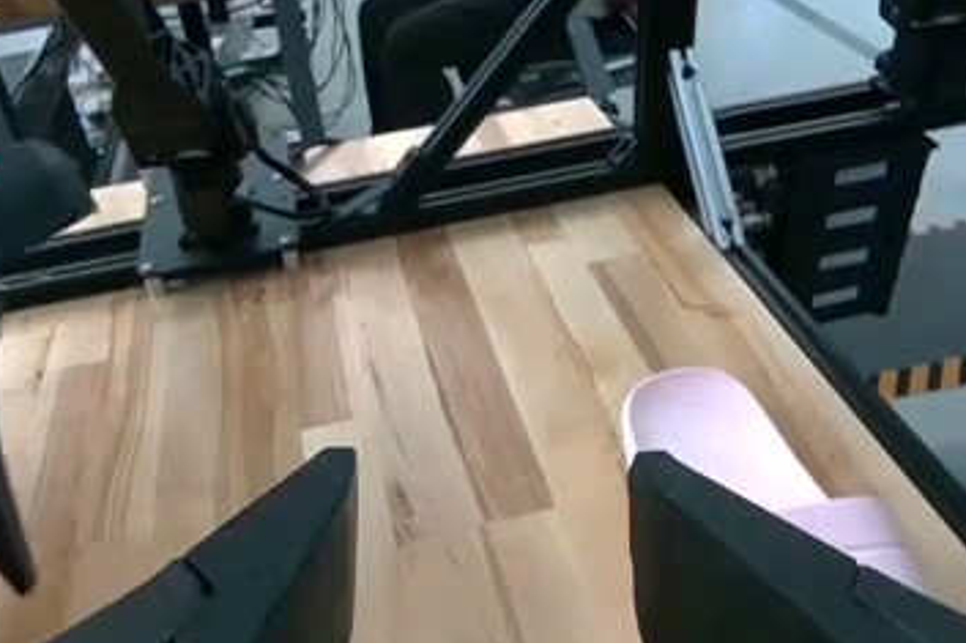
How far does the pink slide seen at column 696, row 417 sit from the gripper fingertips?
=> The fingertips are 0.40 m from the pink slide seen at column 696, row 417.
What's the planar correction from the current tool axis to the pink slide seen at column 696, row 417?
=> The sideways and vertical offset from the gripper's axis to the pink slide seen at column 696, row 417 is 0.14 m right and 0.15 m down.
